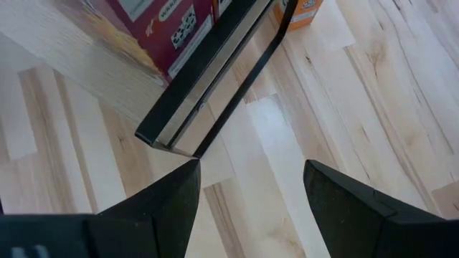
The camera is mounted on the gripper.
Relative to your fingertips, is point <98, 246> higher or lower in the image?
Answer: Lower.
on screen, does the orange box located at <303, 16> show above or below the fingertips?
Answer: Above.
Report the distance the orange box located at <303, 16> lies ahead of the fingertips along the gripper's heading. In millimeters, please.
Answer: 235 mm.
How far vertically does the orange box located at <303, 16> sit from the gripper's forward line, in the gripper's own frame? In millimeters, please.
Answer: 87 mm up.
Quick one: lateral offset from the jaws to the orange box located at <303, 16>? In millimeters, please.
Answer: 81 mm right.
